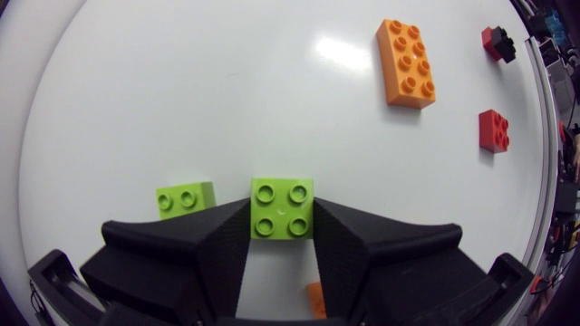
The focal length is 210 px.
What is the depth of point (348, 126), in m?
0.125
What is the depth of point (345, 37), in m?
0.134
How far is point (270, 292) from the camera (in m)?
0.112
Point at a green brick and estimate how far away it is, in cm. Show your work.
Location: (282, 207)
Opposite edges: (281, 177), (281, 239)
Size in the image = 239 - 177 = 62 px
True size ≈ 3.2 cm
Distance from the camera = focal length × true size / size in the image = 210 × 3.2 / 62 = 10.8 cm
